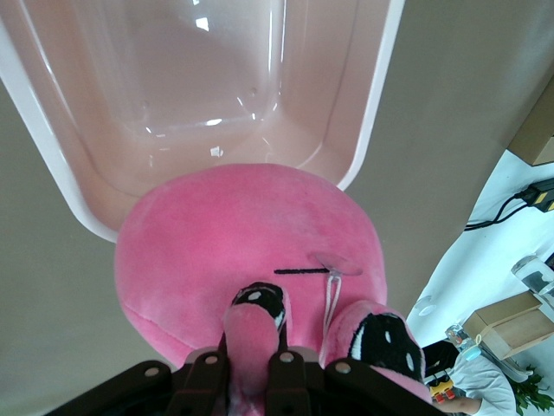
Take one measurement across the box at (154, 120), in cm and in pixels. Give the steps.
Actual span ~ 25.0 cm
Opposite edges: (24, 120), (373, 120)
Span in pixels = 373 - 24 = 349 px
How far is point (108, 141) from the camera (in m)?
0.34
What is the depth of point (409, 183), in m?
0.59
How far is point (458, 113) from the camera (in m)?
0.52
